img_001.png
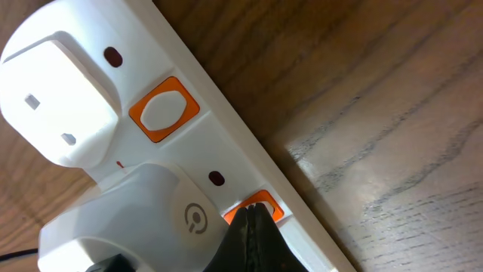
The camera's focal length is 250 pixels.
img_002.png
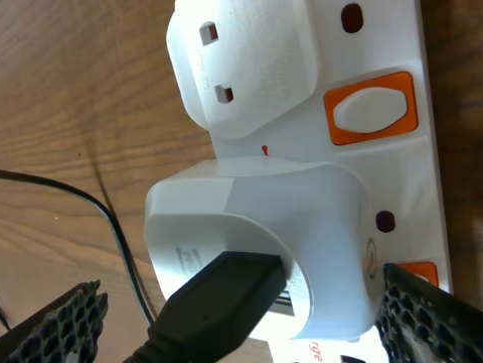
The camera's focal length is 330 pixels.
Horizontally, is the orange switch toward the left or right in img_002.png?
right

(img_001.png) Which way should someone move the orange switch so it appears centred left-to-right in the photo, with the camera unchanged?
right

